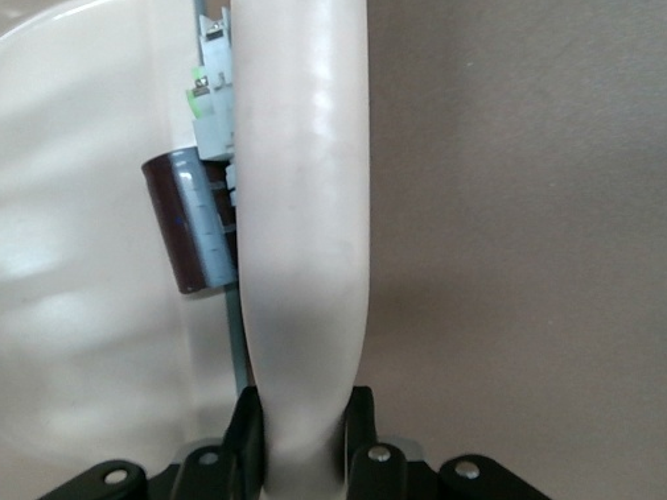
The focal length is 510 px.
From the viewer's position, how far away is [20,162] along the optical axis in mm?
227

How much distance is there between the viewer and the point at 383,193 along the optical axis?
0.196 m

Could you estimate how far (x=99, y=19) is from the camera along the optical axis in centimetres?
21.1

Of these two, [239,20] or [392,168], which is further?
[392,168]

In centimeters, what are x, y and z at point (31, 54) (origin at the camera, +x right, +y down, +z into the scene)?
(-13.2, -8.6, 22.0)

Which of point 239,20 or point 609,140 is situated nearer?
point 239,20

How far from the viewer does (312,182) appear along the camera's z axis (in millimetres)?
126

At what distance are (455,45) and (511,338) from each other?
0.110 m

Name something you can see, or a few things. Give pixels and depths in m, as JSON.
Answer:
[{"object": "capacitor", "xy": [189, 224], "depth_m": 0.182}]

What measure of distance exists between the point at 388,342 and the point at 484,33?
121 millimetres

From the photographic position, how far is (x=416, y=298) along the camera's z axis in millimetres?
198

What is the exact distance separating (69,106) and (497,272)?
19.1cm

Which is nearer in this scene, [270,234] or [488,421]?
[270,234]

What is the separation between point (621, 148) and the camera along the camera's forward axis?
0.563 ft

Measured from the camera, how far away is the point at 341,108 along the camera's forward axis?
0.125 metres

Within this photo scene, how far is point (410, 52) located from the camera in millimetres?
187

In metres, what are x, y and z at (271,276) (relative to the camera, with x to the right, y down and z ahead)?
(-0.016, 0.007, 0.132)

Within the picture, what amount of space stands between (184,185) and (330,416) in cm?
9.4
